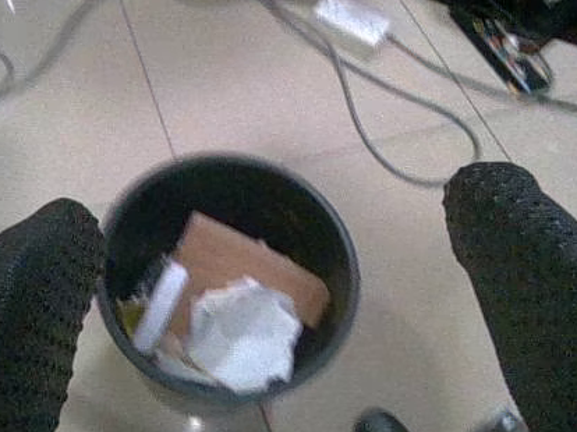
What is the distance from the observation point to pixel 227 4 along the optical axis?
1.026m

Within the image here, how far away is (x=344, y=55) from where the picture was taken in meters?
1.029

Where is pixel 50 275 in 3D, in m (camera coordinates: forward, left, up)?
(0.079, 0.034, -0.009)

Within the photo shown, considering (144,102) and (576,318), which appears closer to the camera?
(576,318)

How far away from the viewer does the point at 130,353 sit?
48.7cm

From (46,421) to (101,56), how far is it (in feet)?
3.048

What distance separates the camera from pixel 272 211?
0.644 m

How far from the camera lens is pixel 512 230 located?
3.37 inches

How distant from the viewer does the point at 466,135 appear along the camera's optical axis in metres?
1.003

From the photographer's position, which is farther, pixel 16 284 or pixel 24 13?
pixel 24 13

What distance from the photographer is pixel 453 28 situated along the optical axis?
1.118 m

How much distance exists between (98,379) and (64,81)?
0.475 metres

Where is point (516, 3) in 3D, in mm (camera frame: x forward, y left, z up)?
(238, -94, 88)

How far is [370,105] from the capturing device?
0.988 meters

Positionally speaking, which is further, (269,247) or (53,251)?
(269,247)

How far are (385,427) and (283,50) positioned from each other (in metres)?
0.633

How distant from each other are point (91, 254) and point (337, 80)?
0.945 meters
